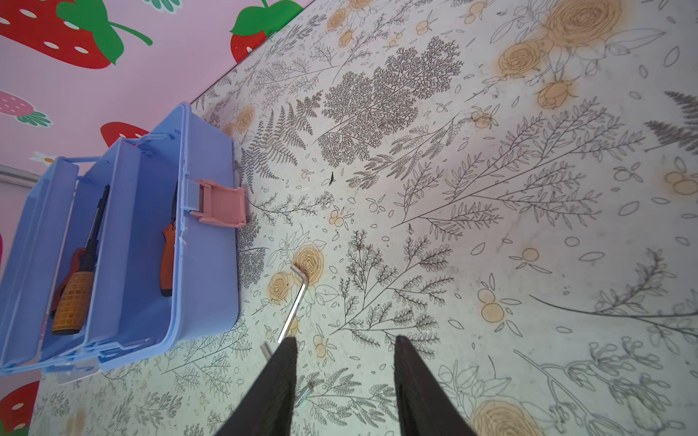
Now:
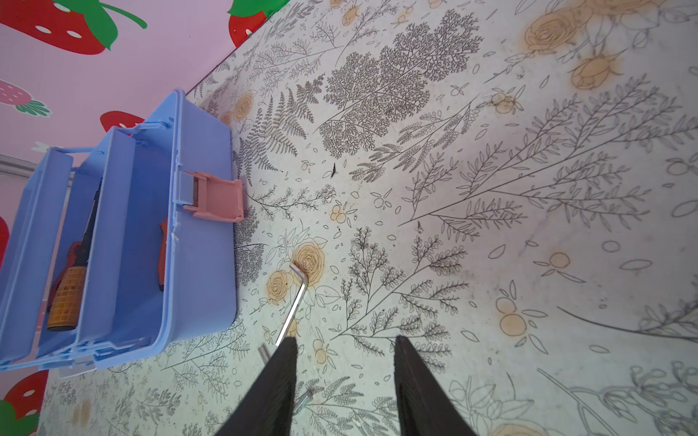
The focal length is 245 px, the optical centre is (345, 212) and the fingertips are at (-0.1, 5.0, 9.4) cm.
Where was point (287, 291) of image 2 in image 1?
[288, 291]
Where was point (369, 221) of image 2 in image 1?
[365, 224]
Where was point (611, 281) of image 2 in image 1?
[572, 271]
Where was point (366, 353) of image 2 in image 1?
[363, 345]
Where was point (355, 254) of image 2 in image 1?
[352, 254]
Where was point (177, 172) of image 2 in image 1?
[184, 180]
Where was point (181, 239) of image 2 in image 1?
[189, 243]
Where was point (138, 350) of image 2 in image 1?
[144, 350]
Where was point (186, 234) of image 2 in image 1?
[193, 239]
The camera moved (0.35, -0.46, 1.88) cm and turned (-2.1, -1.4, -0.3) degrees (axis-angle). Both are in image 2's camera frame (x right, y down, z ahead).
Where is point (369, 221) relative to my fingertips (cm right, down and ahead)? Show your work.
Match in image 1: (365, 224)
Lens distortion: small
Corrected for the turn = (365, 224) rotated by (2.1, 1.4, 0.3) degrees = (371, 215)
Shift in y = 215 - 221 = -6 px, too small to triangulate
Estimated depth ≈ 20.2 cm
Right of the camera = (x - centre x) * depth / focal length = (369 - 345) * 20.2 / 245 = 2.0 cm
Down from the camera = (y - centre y) * depth / focal length = (221 - 212) * 20.2 / 245 = 0.7 cm
From the fingertips = (right, down, depth) - fingertips = (2.0, 0.7, 20.2) - (-0.1, 5.0, 9.4) = (2.1, -4.3, 10.8) cm
Between the fingers? no
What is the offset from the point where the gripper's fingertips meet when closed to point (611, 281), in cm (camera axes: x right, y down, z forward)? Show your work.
Match in image 1: (572, 271)
Lens distortion: small
Corrected for the turn = (572, 271) rotated by (2.1, 1.4, 0.3) degrees = (581, 264)
Shift in x = 581 - 611 = -30 px
Pixels from centre = 581 - 345 = 236 px
Depth = (focal length * move right - pixels from centre * move ahead) / shift = (245 * 0.35 - 236 * 1.88) / (-30) = (85.75 - 443.68) / (-30) = -357.93 / (-30) = 11.9 cm
Right of the camera ≈ 13.0 cm
Down from the camera ≈ 3.1 cm
From the fingertips = (right, down, depth) - fingertips = (13.0, 3.1, 11.9) - (-0.1, 5.0, 9.4) = (13.1, -1.9, 2.5) cm
Between the fingers? no
